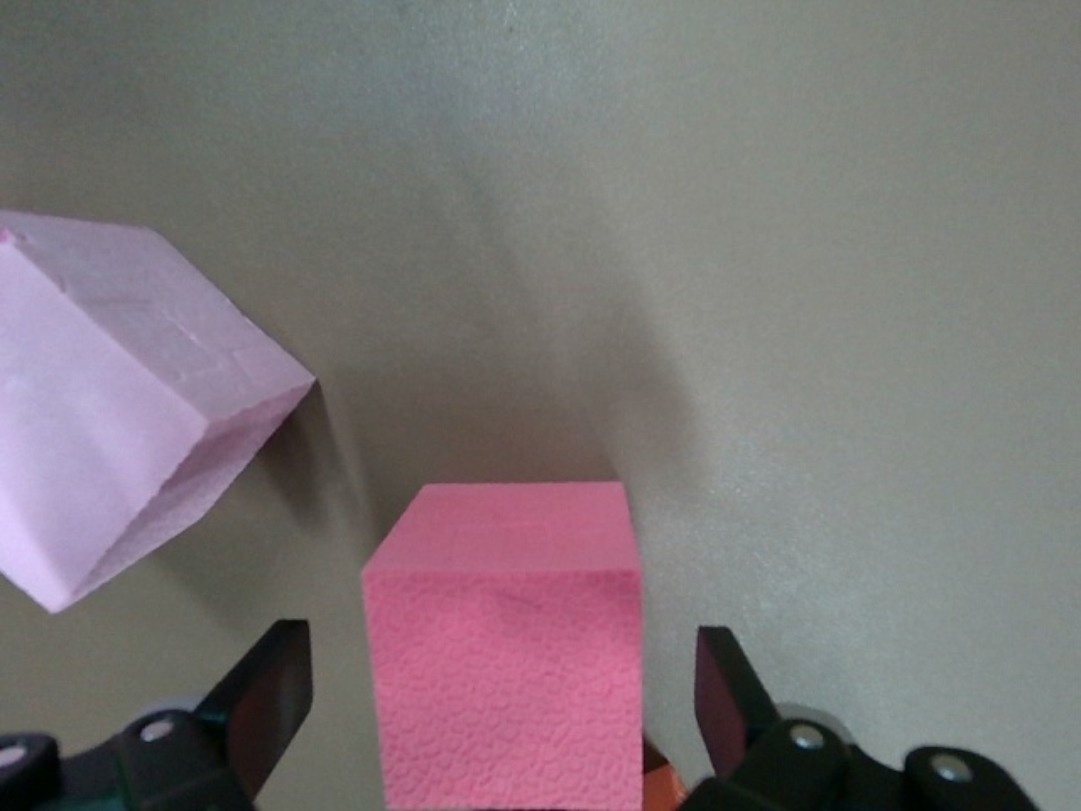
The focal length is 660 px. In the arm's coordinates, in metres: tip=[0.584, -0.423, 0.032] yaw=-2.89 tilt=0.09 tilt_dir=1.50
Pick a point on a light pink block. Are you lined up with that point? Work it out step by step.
Light pink block: pixel (144, 389)
Going straight down, the gripper lands at: (504, 660)
Offset right in the picture ≈ -0.069 m
Offset up in the picture ≈ 0.072 m
Picture right, in the arm's axes = (cos(yaw), sin(yaw)) = (cos(-2.89), sin(-2.89)) = (-0.969, -0.249)
Picture up, in the arm's axes = (-sin(yaw), cos(yaw)) = (0.249, -0.969)
Move = offset right × picture right + offset up × picture up = -0.069 × (-0.969, -0.249) + 0.072 × (0.249, -0.969) = (0.085, -0.053) m
Target = tip + move = (0.584, -0.423) + (0.085, -0.053) = (0.669, -0.476) m
Length of the move = √(0.085² + (-0.053)²) = 0.100 m
Lined up (within 0.02 m)? 0.100 ≥ 0.02, so no
